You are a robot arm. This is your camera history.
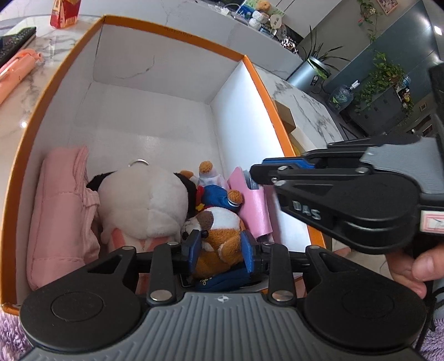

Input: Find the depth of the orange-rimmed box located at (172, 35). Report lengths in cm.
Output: 20.0 cm
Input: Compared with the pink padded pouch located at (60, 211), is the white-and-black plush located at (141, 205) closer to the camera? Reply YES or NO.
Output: NO
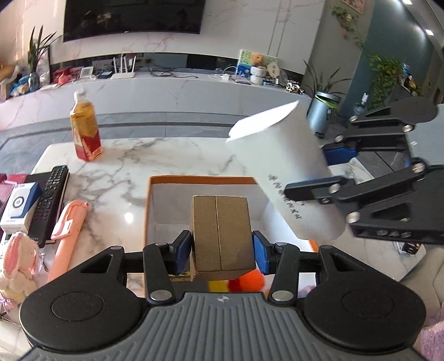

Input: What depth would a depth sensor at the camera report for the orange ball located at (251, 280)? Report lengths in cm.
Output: 26.5 cm
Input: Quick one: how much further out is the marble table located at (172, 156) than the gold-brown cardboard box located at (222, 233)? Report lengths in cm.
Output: 39.5 cm
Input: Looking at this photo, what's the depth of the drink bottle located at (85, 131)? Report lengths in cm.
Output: 40.1 cm
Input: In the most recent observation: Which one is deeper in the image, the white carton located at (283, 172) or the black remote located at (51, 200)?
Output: The black remote
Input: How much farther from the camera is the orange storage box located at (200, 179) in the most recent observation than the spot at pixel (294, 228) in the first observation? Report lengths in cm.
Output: 14.3 cm
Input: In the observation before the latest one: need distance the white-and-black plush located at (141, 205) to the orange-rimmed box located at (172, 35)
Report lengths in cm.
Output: 20.8 cm
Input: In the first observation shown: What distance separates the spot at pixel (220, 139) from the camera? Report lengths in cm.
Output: 29.8 cm
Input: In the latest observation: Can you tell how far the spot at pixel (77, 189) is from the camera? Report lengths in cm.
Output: 38.5 cm
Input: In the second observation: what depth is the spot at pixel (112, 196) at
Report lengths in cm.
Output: 39.4 cm
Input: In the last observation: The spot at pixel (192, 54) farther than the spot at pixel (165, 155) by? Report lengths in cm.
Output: 102.0 cm
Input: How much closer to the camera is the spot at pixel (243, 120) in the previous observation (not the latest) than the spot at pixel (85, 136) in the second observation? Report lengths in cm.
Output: 14.5 cm
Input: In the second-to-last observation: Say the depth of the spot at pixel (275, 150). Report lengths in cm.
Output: 21.6 cm
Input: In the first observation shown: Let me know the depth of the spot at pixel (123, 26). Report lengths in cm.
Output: 17.0 cm
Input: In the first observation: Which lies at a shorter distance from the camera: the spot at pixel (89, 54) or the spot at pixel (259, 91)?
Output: The spot at pixel (89, 54)
